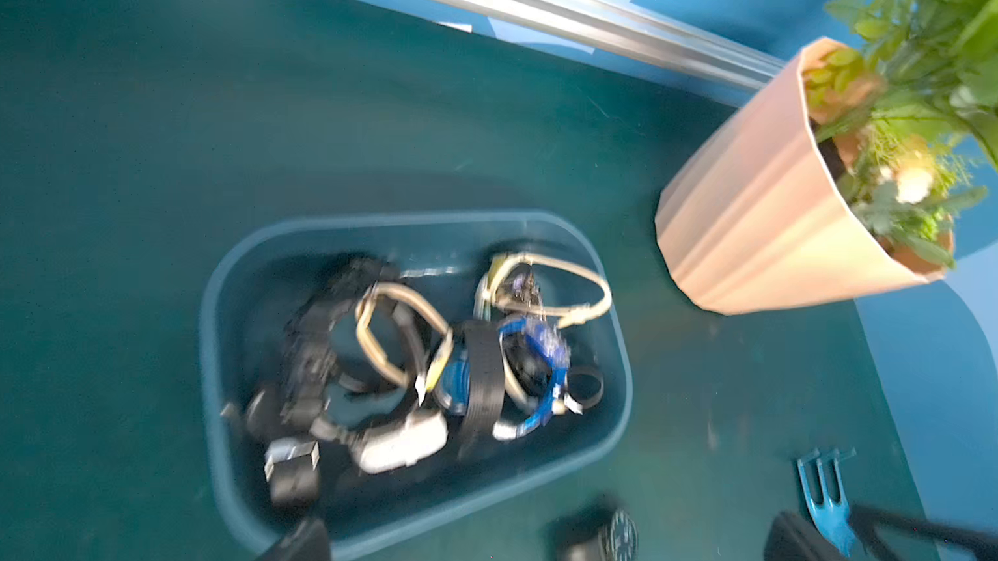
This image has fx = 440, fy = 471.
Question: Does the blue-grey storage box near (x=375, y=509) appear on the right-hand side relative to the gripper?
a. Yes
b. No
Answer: b.

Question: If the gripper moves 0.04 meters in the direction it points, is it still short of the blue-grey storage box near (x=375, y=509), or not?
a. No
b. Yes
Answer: b.

